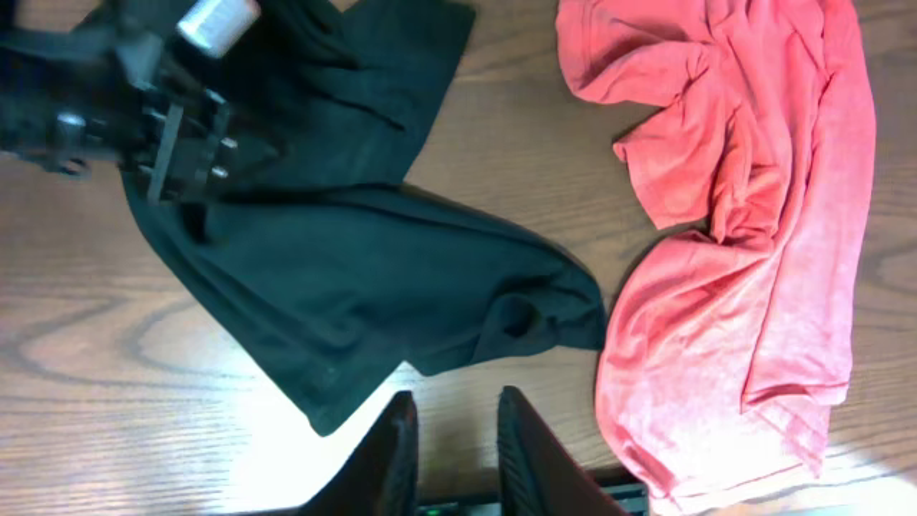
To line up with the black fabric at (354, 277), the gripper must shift left.
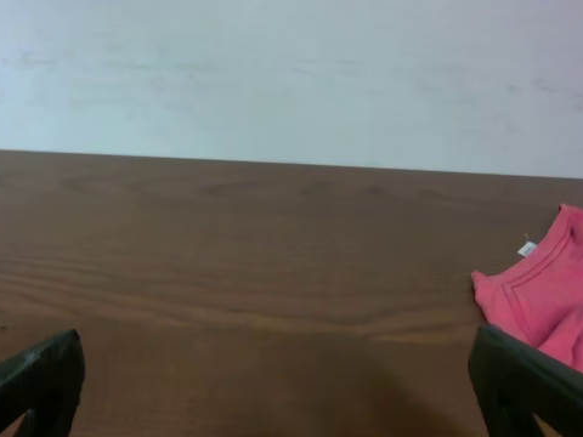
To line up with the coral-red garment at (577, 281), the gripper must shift right.
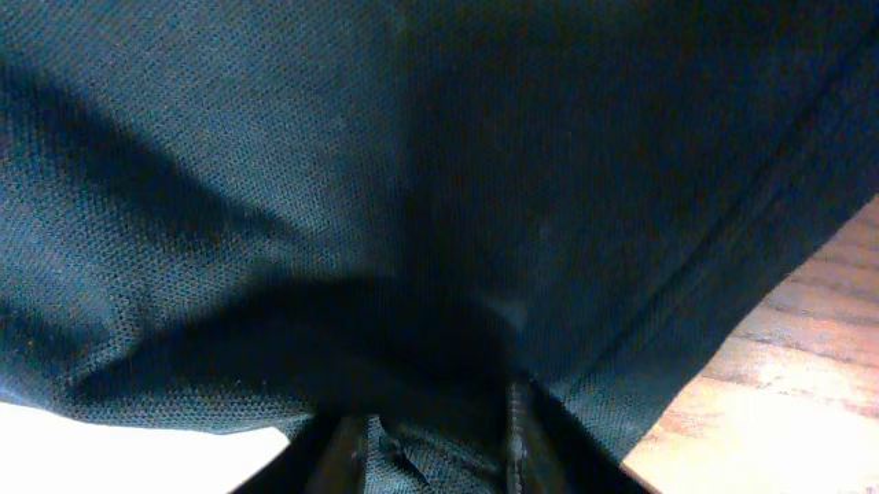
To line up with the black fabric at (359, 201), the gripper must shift left.
